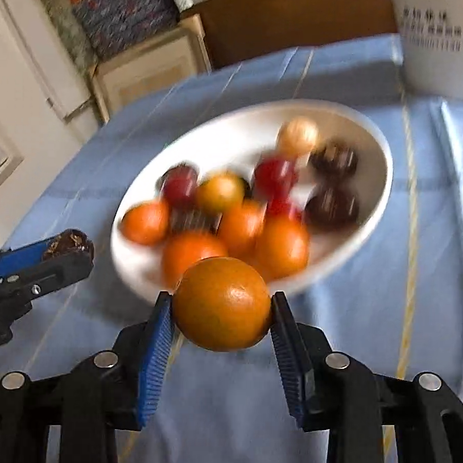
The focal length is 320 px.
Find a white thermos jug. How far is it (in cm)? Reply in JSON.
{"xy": [442, 3], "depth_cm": 21.4}
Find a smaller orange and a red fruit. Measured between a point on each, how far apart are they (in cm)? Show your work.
Smaller orange: pixel (144, 224), depth ≈ 27.1 cm
Red fruit: pixel (273, 179), depth ≈ 25.6 cm
Difference in the image plane ≈ 11.5 cm
Depth difference = 27.1 − 25.6 = 1.5 cm
Straight-line distance = √(difference in the image plane² + depth difference²) = √(11.5² + 1.5²) = 11.6 cm
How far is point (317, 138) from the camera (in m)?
0.29
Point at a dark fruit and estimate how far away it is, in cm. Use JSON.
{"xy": [330, 207], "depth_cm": 21.9}
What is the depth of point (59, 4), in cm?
118.7
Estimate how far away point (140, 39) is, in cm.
130.9
